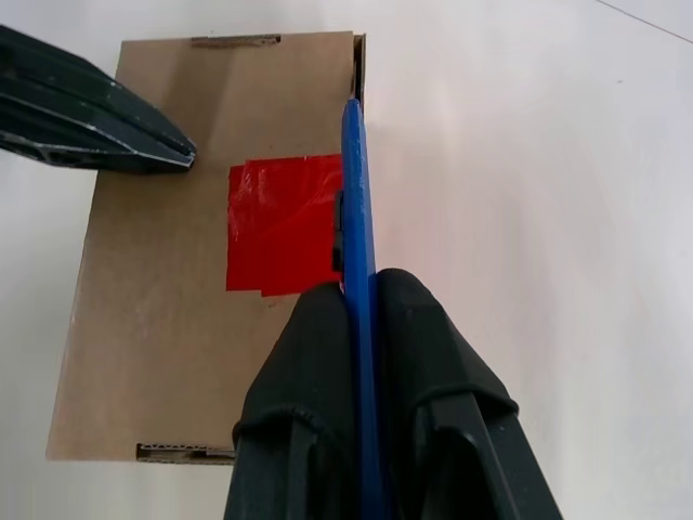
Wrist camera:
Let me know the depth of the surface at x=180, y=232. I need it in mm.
128 millimetres
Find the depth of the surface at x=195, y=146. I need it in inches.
5.3 inches
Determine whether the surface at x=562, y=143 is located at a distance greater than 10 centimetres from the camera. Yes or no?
Yes
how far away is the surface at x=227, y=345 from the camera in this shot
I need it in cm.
11.6 centimetres
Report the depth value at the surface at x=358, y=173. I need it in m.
0.099 metres
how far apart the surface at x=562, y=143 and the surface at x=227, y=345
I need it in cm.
18.1 centimetres
